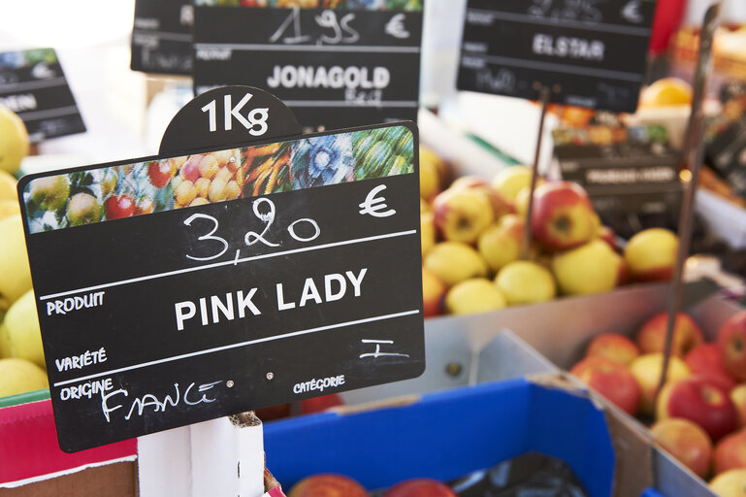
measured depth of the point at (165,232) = 0.82 metres.
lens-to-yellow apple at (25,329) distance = 1.01 metres.
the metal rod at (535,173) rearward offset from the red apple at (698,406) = 0.24 metres.
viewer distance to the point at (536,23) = 1.48 metres.
